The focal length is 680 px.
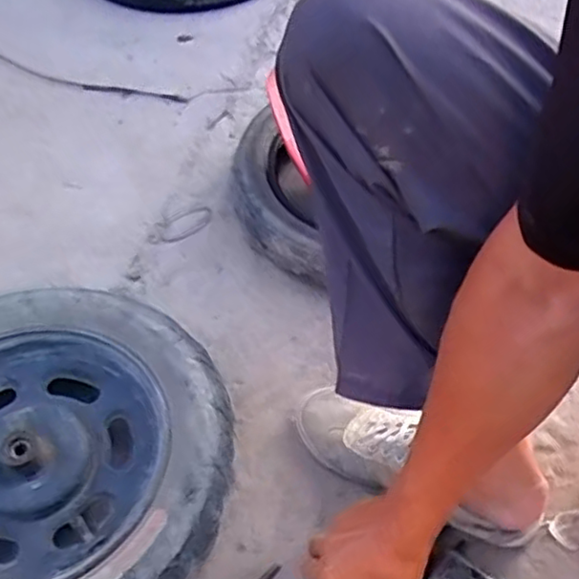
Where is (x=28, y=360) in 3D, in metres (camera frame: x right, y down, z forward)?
(-0.272, 0.075, 0.745)

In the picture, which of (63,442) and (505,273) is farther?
(63,442)

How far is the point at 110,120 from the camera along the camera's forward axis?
105.6cm

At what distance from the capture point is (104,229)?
94.1 centimetres

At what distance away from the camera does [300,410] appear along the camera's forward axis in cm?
75.5

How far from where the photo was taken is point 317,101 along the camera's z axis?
43.6 cm

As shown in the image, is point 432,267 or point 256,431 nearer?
point 432,267

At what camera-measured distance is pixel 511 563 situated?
65.4 cm

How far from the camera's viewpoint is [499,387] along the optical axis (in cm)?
42.1

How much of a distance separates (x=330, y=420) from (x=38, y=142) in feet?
1.97

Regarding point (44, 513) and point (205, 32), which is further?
point (205, 32)

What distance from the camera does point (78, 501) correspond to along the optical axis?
669mm

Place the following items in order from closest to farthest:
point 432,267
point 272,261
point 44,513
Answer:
point 432,267, point 44,513, point 272,261

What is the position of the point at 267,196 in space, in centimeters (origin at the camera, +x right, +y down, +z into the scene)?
(-2.7, -11.8, 87.0)

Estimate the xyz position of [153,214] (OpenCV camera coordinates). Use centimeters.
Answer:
(-18.0, -10.0, 93.6)

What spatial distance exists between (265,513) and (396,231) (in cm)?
37.3

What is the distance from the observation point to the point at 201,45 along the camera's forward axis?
3.869 feet

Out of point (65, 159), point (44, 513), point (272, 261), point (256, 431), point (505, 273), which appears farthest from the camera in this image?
point (65, 159)

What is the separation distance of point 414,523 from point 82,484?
0.34 metres

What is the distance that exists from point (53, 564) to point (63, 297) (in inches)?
10.77

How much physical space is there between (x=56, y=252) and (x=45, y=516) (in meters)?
0.38

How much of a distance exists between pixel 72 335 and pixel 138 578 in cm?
27.0

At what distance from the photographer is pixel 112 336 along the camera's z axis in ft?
2.43
